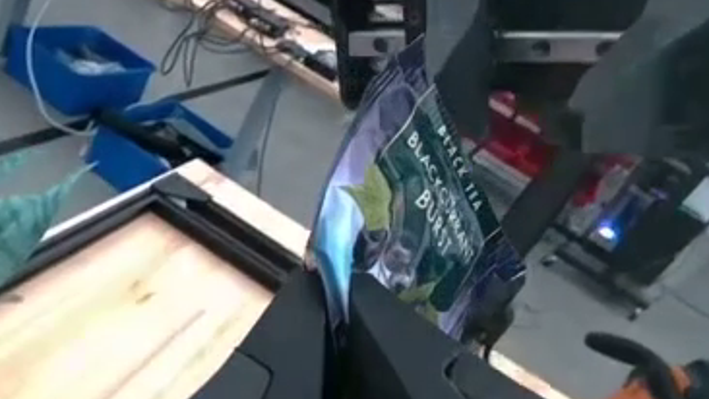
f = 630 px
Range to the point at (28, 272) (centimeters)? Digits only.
53.2
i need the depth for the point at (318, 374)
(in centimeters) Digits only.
7.0
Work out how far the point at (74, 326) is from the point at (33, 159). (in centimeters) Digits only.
190.4
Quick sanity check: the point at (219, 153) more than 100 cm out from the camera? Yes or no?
yes
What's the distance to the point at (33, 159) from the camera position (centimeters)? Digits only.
216.0
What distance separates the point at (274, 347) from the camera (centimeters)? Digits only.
7.5
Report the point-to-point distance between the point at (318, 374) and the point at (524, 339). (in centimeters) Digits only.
308.5
